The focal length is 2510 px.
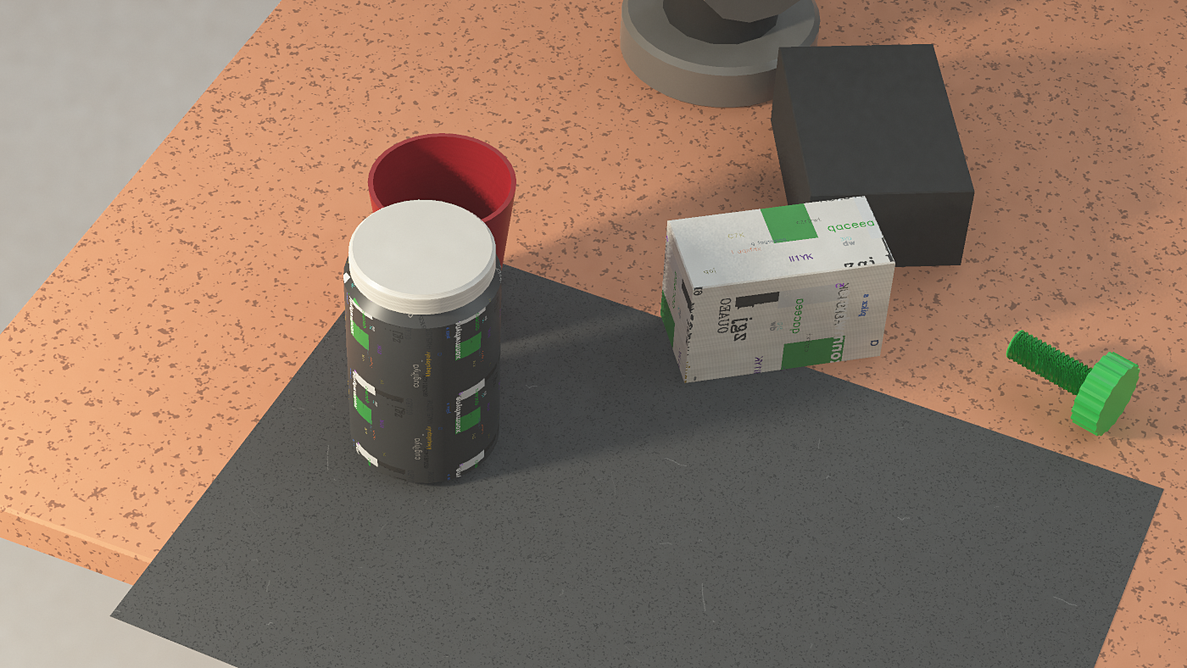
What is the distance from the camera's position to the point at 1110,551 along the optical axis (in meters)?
1.420

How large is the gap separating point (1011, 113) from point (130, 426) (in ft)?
2.082

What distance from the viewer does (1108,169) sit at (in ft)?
5.437

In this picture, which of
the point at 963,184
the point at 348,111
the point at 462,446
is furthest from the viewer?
the point at 348,111

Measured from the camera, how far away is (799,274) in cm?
145.9

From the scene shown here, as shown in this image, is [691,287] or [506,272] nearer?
[691,287]

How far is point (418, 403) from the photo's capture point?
4.538 ft

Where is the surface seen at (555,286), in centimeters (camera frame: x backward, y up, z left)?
(-155.8, 2.9, 2.3)

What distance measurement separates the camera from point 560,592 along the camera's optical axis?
1.384 metres

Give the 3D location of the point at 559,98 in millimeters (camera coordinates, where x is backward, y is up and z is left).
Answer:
(-1689, 159, 23)

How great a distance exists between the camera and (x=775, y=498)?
1440mm

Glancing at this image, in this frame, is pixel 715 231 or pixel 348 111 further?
pixel 348 111

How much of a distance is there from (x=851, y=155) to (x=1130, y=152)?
227 millimetres

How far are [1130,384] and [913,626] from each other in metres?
0.218

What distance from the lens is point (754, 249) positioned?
1.472m

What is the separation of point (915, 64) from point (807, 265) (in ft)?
0.750

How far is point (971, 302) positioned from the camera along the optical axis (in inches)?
61.50
